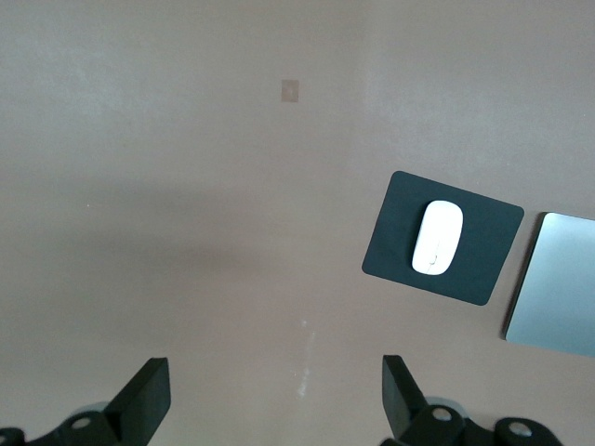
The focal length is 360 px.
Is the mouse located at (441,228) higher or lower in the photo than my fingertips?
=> Higher.
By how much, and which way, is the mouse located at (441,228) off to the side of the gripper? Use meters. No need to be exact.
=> 0.21 meters to the right.
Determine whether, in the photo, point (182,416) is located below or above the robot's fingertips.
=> Below.
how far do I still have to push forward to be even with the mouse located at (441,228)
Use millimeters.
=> Approximately 359 millimeters.
